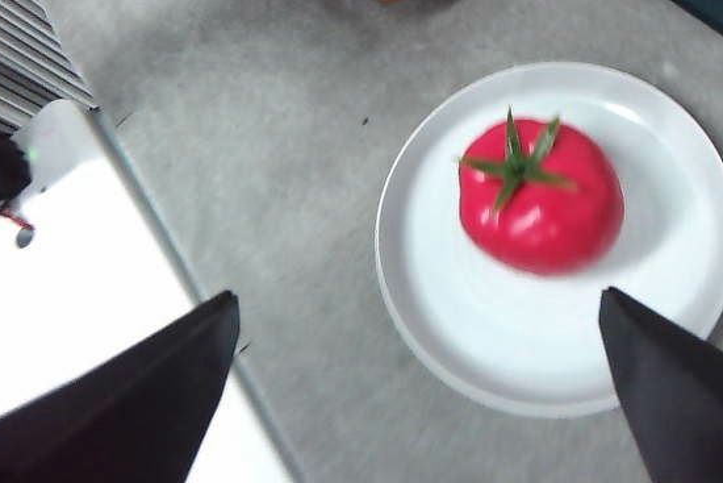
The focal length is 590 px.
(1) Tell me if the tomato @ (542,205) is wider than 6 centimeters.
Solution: Yes.
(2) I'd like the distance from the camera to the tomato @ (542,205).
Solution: 26.6 centimeters.
